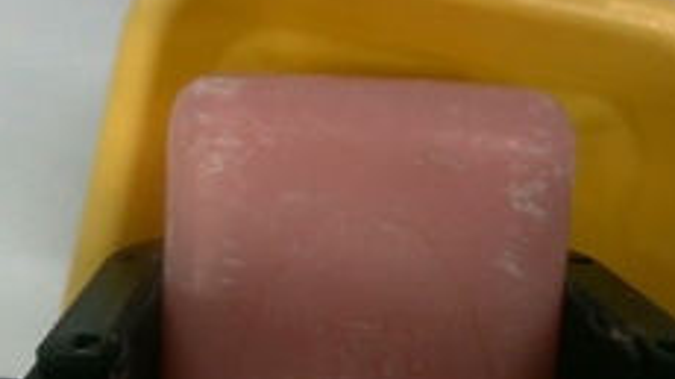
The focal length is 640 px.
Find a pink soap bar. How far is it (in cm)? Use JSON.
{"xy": [365, 213], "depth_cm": 6.9}
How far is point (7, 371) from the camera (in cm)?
13.4
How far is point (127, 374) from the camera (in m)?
0.067
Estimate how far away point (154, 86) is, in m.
0.094
